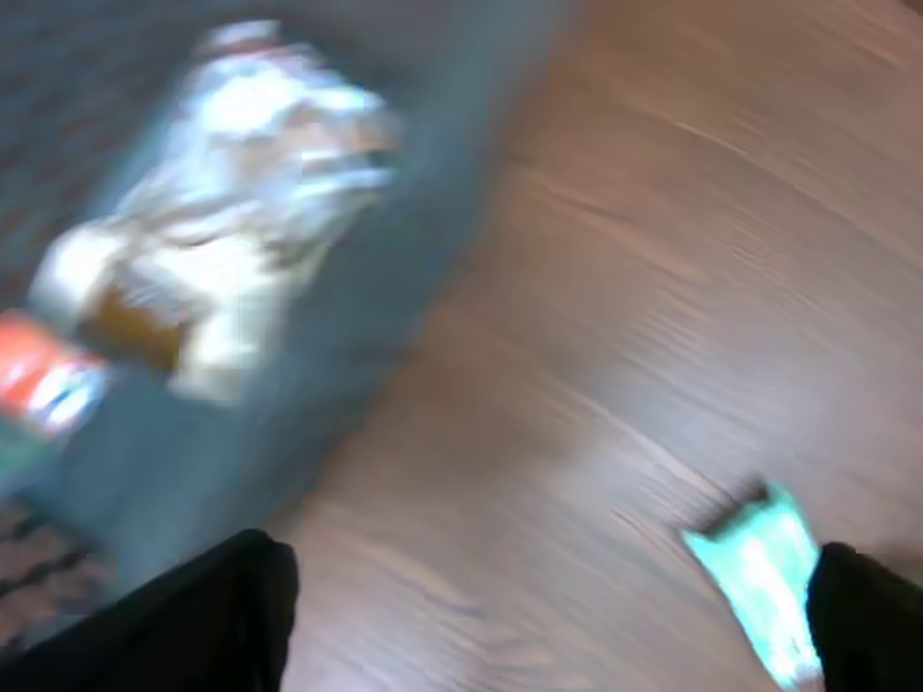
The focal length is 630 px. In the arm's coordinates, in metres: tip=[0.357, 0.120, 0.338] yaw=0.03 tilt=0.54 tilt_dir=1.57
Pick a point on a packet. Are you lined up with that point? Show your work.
Packet: pixel (760, 575)
Spot straight below the gripper: (538, 438)
Offset right in the picture ≈ 0.148 m
Offset up in the picture ≈ -0.087 m
Picture right, in the arm's axes = (cos(yaw), sin(yaw)) = (cos(0.03), sin(0.03)) = (1.000, 0.030)
Picture up, in the arm's axes = (-sin(yaw), cos(yaw)) = (-0.030, 1.000)
Move = offset right × picture right + offset up × picture up = 0.148 × (1.000, 0.030) + (-0.087) × (-0.030, 1.000) = (0.151, -0.083) m
Target = tip + move = (0.357, 0.120) + (0.151, -0.083) = (0.508, 0.037) m
Distance to move = √(0.151² + (-0.083)²) = 0.172 m
Lined up (within 0.02 m)? 0.172 ≥ 0.02, so no
